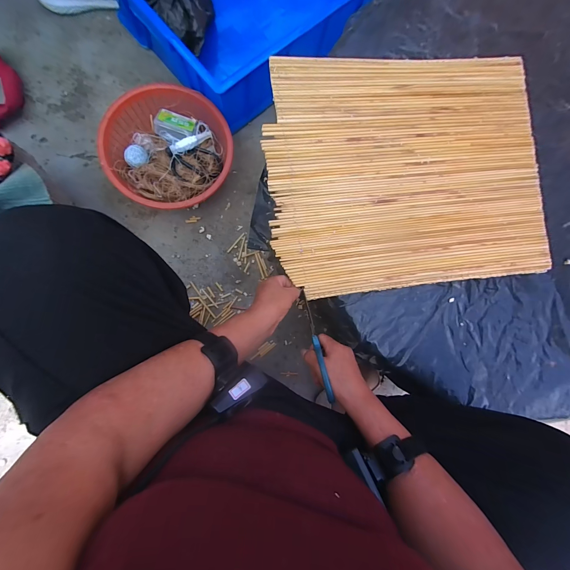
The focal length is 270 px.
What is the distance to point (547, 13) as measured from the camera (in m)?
0.559

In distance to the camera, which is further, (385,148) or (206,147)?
(206,147)

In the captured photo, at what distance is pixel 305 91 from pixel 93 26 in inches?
25.49

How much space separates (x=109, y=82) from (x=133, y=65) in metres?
0.074

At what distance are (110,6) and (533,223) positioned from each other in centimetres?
108.0

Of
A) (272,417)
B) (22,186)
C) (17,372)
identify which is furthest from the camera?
(22,186)

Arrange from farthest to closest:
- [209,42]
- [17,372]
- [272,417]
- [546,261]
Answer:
1. [209,42]
2. [546,261]
3. [272,417]
4. [17,372]

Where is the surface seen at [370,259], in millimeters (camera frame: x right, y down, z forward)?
(153, -45, 479)

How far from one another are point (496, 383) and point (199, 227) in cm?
71.5

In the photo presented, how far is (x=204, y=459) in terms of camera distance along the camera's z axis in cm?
25.5

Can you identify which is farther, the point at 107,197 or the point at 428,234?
the point at 107,197

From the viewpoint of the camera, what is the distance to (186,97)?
612mm

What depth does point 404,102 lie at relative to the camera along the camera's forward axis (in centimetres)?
49.3

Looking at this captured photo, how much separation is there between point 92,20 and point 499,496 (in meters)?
1.291

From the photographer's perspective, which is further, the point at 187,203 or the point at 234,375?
the point at 187,203

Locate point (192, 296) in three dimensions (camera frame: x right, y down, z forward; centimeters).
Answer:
(-22.4, 2.8, 65.5)

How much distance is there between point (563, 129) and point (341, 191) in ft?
1.617

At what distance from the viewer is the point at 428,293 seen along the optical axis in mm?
501

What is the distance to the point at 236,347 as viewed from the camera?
1.120 ft

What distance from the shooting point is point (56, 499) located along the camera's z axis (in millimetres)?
181

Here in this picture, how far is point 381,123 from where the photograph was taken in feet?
1.599

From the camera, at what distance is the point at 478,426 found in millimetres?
438

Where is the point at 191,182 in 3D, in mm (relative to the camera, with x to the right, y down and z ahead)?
(-207, -227, 595)
